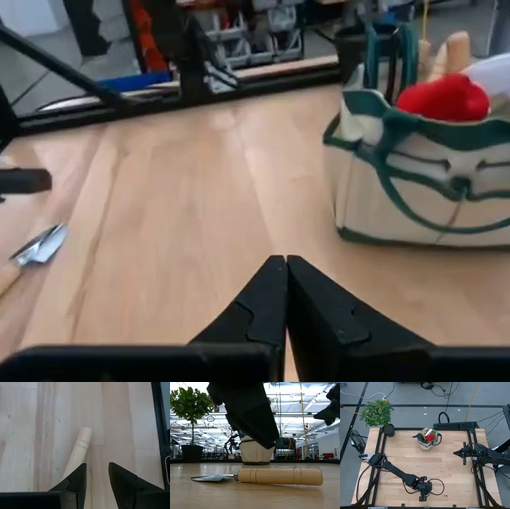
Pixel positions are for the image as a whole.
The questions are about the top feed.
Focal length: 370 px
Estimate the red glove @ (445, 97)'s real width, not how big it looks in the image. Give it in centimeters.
3.3 cm.
